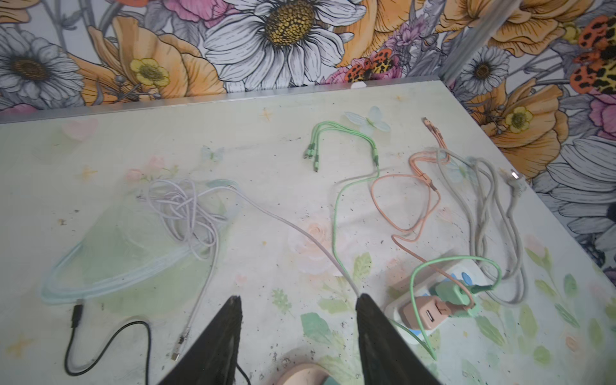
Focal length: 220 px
**how far left or right do the fingers have to go to be in line with the plug at (433, 309)**
0.173m right

**Distance the end effector must still advance to come level with the plug at (433, 309)?**
0.118m

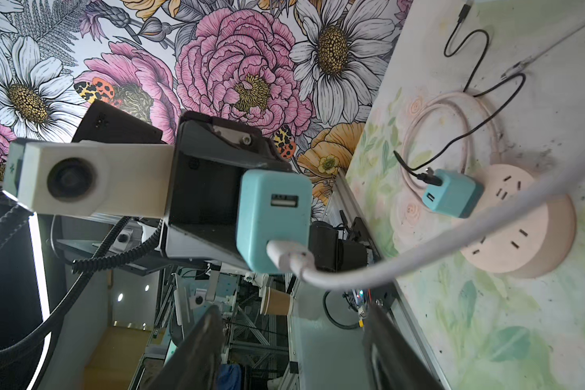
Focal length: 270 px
**how far left or right do the fingers have to go to be in line with the small teal charger at (451, 198)**
0.168m right

**Distance the end effector must still advance to come level with the small teal charger at (451, 198)?**
0.170m

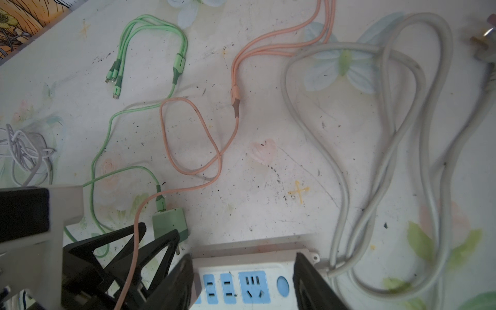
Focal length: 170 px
**how far left or right do the fingers have to go to be in line with the white power strip at (248, 281)**
0.009m right

**Distance the end effector must still advance to come level with the white power strip at (248, 281)?**
0.062m

